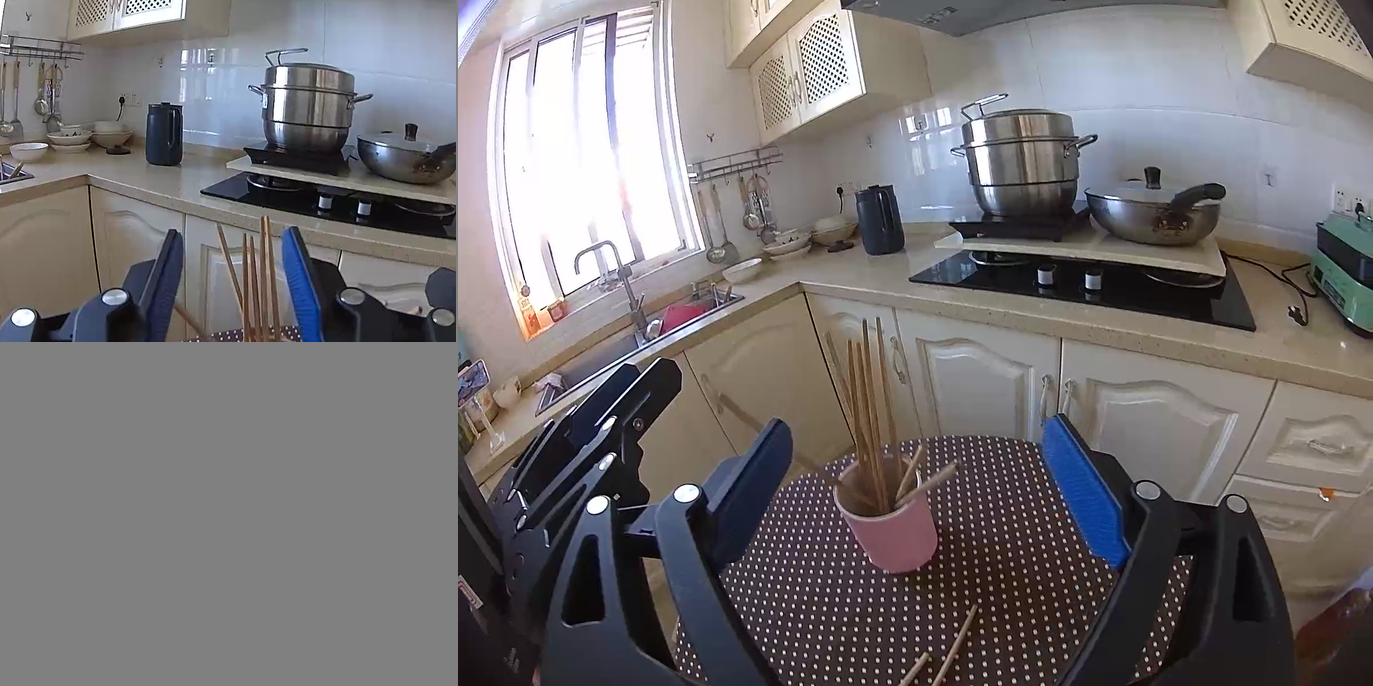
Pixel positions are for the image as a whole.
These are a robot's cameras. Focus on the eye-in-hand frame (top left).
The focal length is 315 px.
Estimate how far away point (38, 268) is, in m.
0.814
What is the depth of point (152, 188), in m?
0.876
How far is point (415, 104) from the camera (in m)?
0.995
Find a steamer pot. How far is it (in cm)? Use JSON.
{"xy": [307, 108], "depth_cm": 82.3}
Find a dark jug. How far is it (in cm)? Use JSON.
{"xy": [164, 133], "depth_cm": 113.9}
